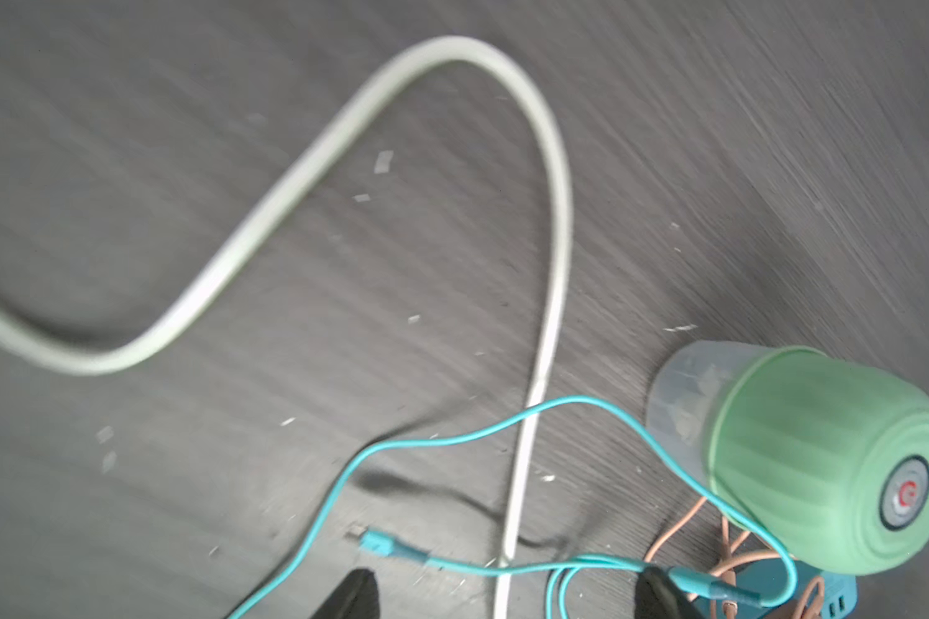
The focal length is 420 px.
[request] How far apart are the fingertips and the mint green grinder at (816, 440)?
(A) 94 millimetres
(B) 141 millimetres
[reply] (B)
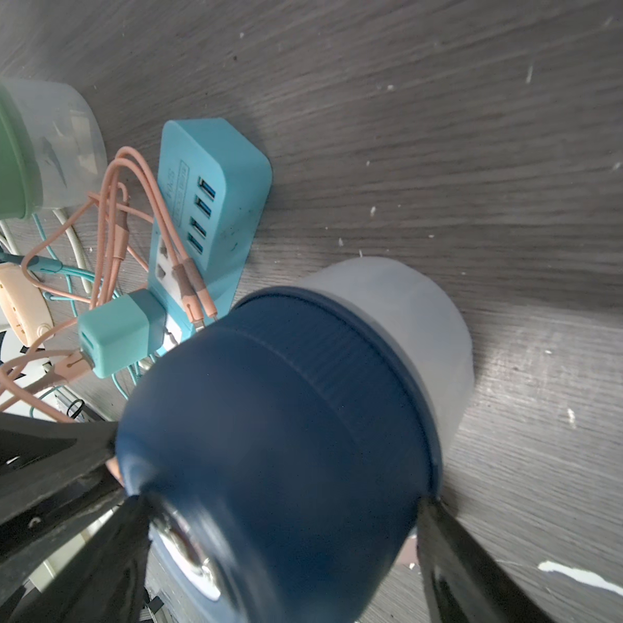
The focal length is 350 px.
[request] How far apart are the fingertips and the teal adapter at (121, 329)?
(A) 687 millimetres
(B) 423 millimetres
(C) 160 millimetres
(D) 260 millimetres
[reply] (C)
